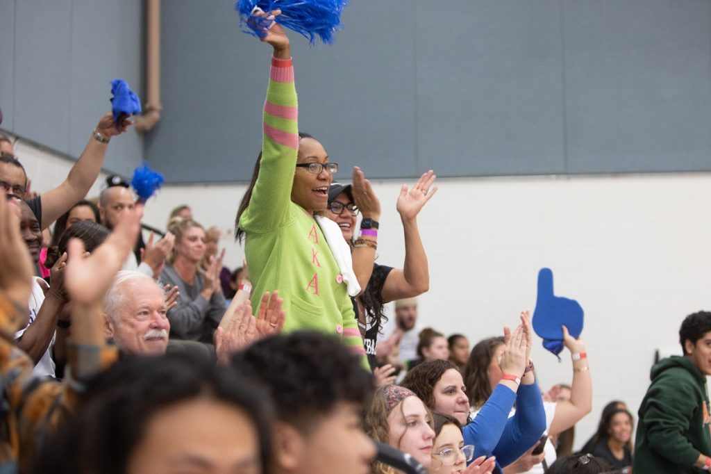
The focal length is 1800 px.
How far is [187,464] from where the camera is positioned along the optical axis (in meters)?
2.05

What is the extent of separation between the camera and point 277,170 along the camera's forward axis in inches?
182

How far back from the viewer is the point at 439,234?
1534cm

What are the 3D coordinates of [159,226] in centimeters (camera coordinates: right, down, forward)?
(-171, -9, 1574)

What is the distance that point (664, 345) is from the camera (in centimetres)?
1480

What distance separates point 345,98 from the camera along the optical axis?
1563 cm

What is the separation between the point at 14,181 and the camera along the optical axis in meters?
6.65

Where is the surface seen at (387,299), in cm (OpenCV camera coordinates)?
(12, 24, 688)

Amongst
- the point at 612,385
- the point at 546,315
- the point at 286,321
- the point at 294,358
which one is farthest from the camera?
the point at 612,385

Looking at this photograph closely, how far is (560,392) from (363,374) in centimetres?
984

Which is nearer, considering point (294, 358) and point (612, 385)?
point (294, 358)

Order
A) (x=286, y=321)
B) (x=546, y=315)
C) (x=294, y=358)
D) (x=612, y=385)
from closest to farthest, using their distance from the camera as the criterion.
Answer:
(x=294, y=358)
(x=286, y=321)
(x=546, y=315)
(x=612, y=385)

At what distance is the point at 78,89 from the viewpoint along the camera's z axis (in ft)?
43.0

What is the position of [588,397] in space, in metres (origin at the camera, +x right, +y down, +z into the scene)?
(1.04, 0.72, 8.03)

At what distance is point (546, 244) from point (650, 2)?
7.58 ft

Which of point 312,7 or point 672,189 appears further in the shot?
point 672,189

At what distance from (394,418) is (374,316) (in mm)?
1670

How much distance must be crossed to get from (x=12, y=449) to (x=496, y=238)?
42.3ft

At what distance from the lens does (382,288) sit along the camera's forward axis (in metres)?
6.84

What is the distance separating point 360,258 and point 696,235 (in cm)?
954

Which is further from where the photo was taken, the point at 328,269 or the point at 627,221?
the point at 627,221

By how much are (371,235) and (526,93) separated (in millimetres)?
9549

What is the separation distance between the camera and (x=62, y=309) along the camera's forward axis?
16.9 ft
